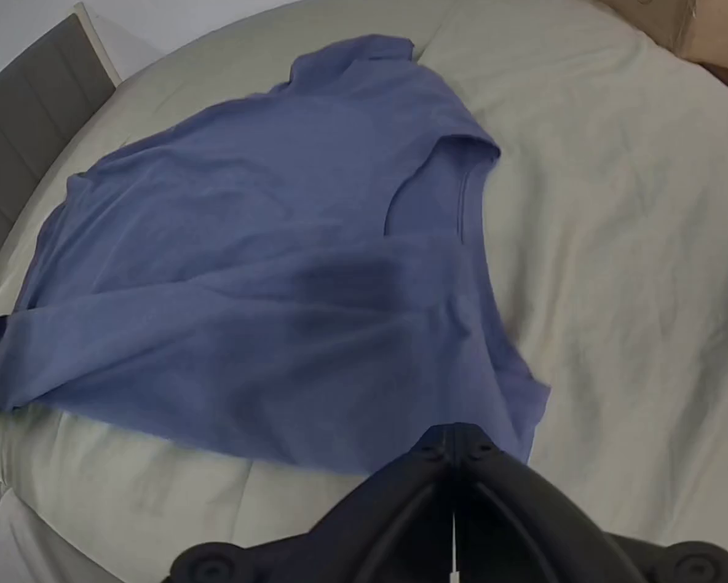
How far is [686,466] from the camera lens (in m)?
0.109

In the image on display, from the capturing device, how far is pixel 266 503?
167 mm

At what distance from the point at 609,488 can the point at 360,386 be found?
13.8 centimetres

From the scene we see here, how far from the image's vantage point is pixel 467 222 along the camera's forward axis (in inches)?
8.45

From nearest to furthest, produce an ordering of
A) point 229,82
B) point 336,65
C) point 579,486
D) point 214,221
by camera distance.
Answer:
point 579,486
point 214,221
point 336,65
point 229,82

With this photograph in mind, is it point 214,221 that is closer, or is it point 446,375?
point 446,375

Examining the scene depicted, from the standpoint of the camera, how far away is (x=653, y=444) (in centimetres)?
12.2

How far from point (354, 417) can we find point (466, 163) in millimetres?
192

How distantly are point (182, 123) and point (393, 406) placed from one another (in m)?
0.428

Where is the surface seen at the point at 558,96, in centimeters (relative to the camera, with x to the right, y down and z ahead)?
(18.0, -19.4, 26.9)

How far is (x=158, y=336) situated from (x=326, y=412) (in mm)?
132

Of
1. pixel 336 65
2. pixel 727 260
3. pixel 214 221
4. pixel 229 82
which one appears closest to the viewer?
pixel 727 260

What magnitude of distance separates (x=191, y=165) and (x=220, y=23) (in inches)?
34.97

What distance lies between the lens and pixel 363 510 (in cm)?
6.6

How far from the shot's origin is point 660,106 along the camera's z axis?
23.8 cm

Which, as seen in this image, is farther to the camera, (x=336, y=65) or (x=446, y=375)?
(x=336, y=65)

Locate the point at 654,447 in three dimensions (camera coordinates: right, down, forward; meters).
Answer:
(0.140, 0.082, 0.121)

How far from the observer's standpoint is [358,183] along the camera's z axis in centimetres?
25.8

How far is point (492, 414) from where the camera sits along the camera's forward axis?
0.151m

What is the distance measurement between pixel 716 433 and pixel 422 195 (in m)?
0.241

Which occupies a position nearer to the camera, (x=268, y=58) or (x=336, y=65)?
(x=336, y=65)

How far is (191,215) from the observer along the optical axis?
293 millimetres

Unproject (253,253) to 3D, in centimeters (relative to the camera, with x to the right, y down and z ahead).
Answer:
(-8.0, -2.6, 24.3)
